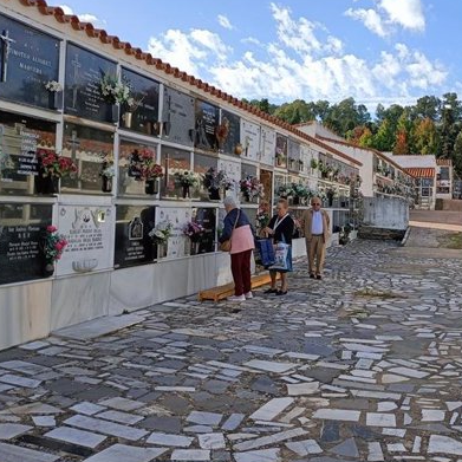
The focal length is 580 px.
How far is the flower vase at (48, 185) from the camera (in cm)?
555.9
